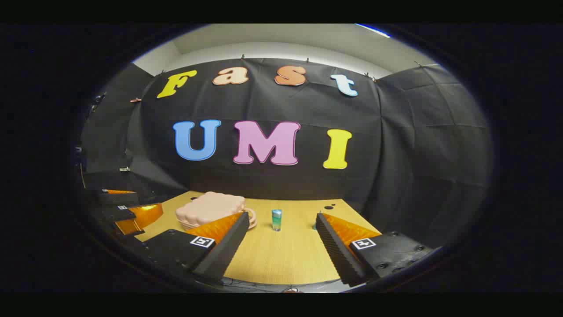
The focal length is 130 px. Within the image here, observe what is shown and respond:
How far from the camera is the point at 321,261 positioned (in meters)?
0.311

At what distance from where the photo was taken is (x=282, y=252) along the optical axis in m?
0.373

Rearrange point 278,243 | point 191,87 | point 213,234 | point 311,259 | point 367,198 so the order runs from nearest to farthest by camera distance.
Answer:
point 213,234 → point 311,259 → point 278,243 → point 191,87 → point 367,198

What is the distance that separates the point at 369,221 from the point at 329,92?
110.3 centimetres

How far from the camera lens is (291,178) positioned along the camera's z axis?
0.790m

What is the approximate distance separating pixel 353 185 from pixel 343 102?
639 millimetres

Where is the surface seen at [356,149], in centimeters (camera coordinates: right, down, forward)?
(48.5, -14.1, 75.1)

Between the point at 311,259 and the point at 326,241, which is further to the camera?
the point at 311,259

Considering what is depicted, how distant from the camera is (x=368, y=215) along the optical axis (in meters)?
0.830

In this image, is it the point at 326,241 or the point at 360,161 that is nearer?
the point at 326,241

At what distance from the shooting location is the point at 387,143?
2.289 ft

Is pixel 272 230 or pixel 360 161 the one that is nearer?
pixel 272 230

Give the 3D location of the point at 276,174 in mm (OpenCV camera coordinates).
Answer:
(-32, 33, 777)

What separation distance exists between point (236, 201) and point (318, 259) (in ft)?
1.380

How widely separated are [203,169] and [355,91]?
118.4 centimetres

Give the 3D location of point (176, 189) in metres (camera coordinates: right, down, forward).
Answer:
(-0.812, 0.174, 0.755)

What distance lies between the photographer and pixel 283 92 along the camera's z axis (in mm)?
639

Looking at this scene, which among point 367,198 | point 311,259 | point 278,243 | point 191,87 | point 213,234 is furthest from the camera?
point 367,198

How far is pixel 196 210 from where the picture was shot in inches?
15.70

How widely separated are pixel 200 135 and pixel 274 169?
52.0 cm

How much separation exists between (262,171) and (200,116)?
1.874 feet

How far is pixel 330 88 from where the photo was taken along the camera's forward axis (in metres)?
0.633

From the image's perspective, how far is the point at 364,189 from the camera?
84.4cm
